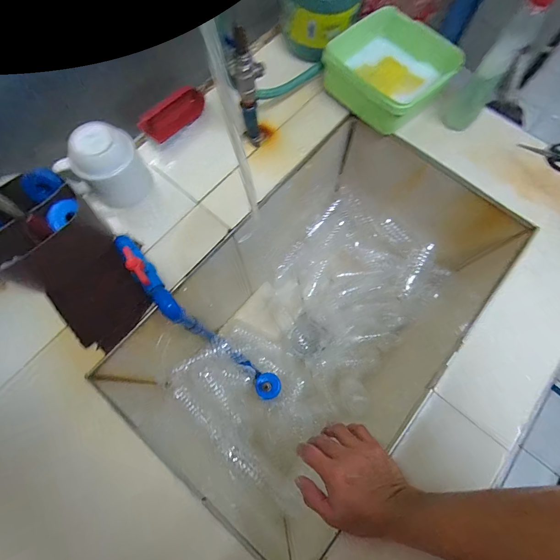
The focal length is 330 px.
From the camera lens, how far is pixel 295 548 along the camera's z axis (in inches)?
20.54

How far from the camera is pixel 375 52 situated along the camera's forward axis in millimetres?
698

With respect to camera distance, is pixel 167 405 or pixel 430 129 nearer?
pixel 430 129

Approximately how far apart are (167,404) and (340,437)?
0.419 m

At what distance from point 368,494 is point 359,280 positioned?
54.6 cm

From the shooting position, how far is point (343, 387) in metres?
0.718

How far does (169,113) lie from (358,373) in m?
0.678

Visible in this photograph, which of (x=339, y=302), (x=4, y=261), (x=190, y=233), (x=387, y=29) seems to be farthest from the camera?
(x=339, y=302)

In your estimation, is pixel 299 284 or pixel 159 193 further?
pixel 299 284

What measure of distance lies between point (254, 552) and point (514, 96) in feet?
7.778

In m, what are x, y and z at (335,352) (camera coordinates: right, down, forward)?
(0.139, 0.181, 0.814)

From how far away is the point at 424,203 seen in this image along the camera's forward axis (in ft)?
2.449

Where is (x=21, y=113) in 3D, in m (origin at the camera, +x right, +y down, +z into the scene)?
(-0.352, -0.227, 0.445)

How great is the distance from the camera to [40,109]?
0.469 metres

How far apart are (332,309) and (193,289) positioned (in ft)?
1.180

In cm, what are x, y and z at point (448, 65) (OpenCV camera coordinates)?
(32.2, -41.0, 62.5)

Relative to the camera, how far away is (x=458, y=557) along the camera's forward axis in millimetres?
318

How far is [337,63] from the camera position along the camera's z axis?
1.859ft

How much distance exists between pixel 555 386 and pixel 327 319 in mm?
1168

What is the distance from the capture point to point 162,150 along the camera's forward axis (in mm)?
615

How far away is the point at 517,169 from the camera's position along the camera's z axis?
0.609 metres

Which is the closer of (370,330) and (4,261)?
(4,261)

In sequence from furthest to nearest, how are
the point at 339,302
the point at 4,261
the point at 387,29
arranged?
the point at 339,302 → the point at 387,29 → the point at 4,261
